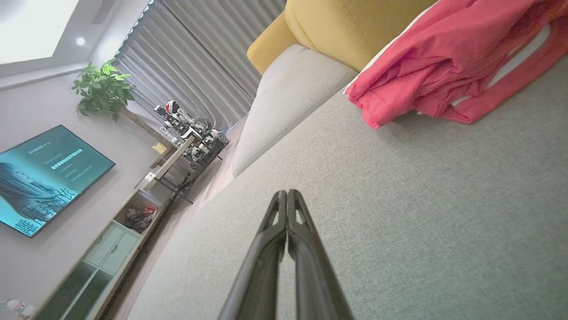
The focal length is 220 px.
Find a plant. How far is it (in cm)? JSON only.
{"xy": [103, 89], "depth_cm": 301.8}
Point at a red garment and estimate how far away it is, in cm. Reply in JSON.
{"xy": [438, 66], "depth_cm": 19.6}
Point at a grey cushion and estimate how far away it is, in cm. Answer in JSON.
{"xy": [436, 194], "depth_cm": 18.1}
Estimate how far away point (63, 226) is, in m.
2.057
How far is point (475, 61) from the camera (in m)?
0.170
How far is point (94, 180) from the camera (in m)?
2.469
